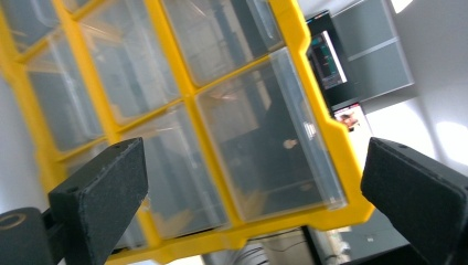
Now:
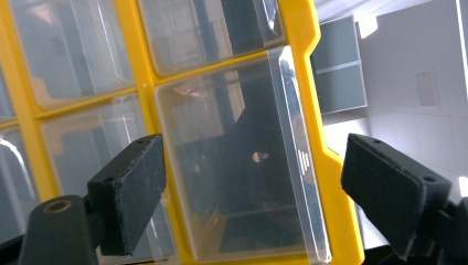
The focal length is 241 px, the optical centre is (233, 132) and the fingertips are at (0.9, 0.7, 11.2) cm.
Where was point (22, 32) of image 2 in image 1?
[99, 74]
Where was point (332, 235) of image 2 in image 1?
[345, 185]
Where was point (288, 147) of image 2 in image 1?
[296, 122]
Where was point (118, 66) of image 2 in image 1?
[166, 84]
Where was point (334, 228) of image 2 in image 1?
[345, 179]
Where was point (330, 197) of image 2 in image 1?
[337, 155]
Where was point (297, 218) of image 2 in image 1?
[313, 177]
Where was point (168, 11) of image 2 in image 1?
[193, 32]
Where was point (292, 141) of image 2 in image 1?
[298, 116]
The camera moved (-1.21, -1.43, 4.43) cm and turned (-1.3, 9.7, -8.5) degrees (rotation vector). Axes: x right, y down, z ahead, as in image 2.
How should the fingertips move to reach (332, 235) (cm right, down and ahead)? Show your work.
In image 1: (345, 185)
Lens distortion: small
Corrected for the turn = (345, 185) rotated by (1.3, -9.7, 8.5) degrees = (290, 188)
Parallax in y = 188 - 235 = -47 px
Pixels from centre = 188 - 132 = 56 px
Depth = (focal length * move down - pixels from centre * move ahead) / parallax = (241 * (-1.43) - 56 * 4.43) / (-47) = (-344.63 - 248.08) / (-47) = -592.71 / (-47) = 12.6 cm
Right of the camera = (x - centre x) * depth / focal length = (332 - 233) * 12.6 / 241 = 5.2 cm
Down from the camera = (y - centre y) * depth / focal length = (235 - 132) * 12.6 / 241 = 5.4 cm
Offset = (right, down, depth) - fingertips = (5.2, 5.4, 12.6) - (0.9, 0.7, 11.2) = (4.3, 4.7, 1.4) cm
Is that point where the fingertips would close? no
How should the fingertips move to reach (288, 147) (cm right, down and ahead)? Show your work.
In image 1: (296, 122)
Lens distortion: small
Corrected for the turn = (296, 122) rotated by (1.3, -9.7, 8.5) degrees = (255, 123)
Parallax in x = 255 - 288 = -33 px
Pixels from centre = 255 - 233 = 22 px
Depth = (focal length * move right - pixels from centre * move ahead) / parallax = (241 * (-1.21) - 22 * 4.43) / (-33) = (-291.61 - 97.46) / (-33) = -389.07 / (-33) = 11.8 cm
Right of the camera = (x - centre x) * depth / focal length = (288 - 233) * 11.8 / 241 = 2.7 cm
Down from the camera = (y - centre y) * depth / focal length = (147 - 132) * 11.8 / 241 = 0.7 cm
Offset = (right, down, depth) - fingertips = (2.7, 0.7, 11.8) - (0.9, 0.7, 11.2) = (1.8, 0.0, 0.6) cm
Is that point where the fingertips would close? maybe
